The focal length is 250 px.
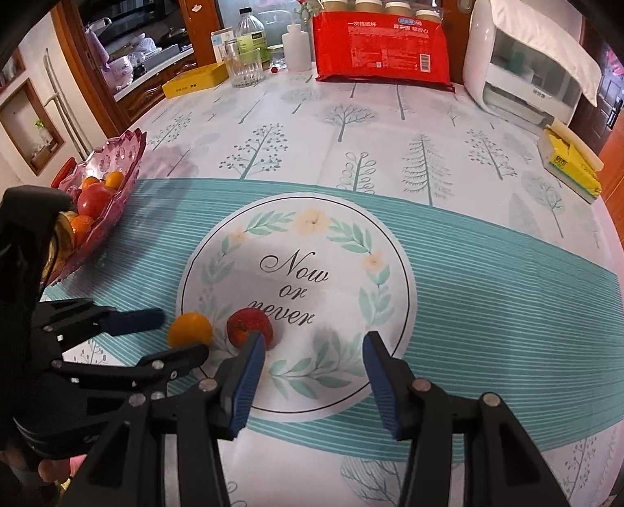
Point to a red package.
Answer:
(381, 36)

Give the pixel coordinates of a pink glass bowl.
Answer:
(125,154)

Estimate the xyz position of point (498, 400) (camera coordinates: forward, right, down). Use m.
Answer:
(0.056, 0.066, 0.050)

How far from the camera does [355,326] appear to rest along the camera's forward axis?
175 millimetres

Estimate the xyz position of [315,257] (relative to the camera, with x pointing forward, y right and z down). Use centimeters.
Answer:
(20.8, 0.3, 0.4)

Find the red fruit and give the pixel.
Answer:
(249, 327)

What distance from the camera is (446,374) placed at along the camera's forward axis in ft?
0.486

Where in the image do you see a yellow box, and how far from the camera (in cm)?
[194,79], 47.2 cm

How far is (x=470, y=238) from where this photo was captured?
0.206 m

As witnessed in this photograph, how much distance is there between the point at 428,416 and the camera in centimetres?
5.7

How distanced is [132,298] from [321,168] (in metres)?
0.246

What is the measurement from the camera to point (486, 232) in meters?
0.208

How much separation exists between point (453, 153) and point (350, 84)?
267mm

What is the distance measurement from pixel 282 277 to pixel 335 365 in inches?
3.21

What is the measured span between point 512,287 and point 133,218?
0.436m

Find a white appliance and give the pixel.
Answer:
(528, 61)

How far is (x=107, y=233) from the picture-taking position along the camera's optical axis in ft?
0.678

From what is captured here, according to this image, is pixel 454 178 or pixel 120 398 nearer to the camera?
pixel 120 398

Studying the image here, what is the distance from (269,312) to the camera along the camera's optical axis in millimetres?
186

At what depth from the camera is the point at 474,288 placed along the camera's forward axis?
0.591 ft

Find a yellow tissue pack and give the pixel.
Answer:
(573, 163)

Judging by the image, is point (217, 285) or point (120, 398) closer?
point (120, 398)

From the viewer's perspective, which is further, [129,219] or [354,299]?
[129,219]
